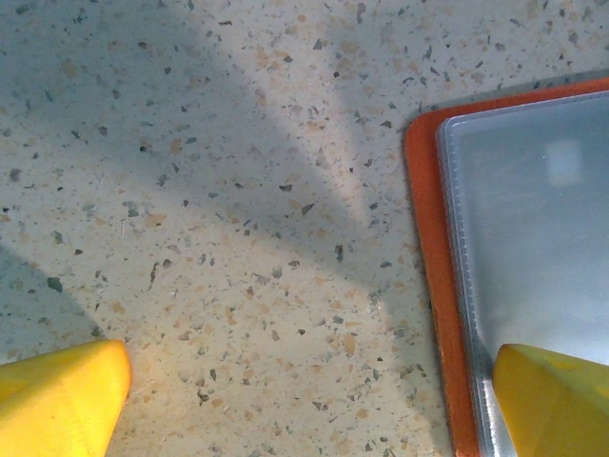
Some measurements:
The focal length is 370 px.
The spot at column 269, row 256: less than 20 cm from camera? yes
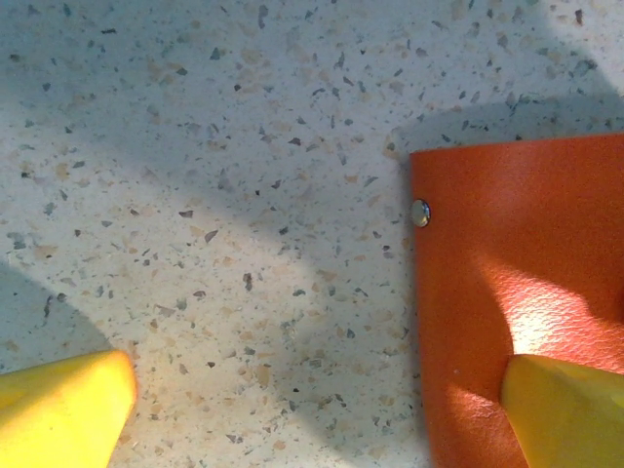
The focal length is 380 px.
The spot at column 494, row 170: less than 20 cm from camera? yes
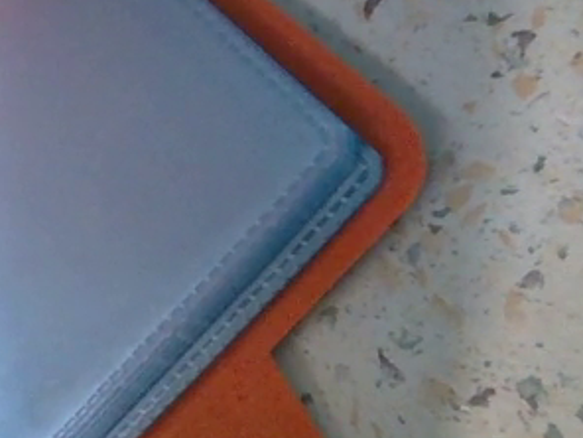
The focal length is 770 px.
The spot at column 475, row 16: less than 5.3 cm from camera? no
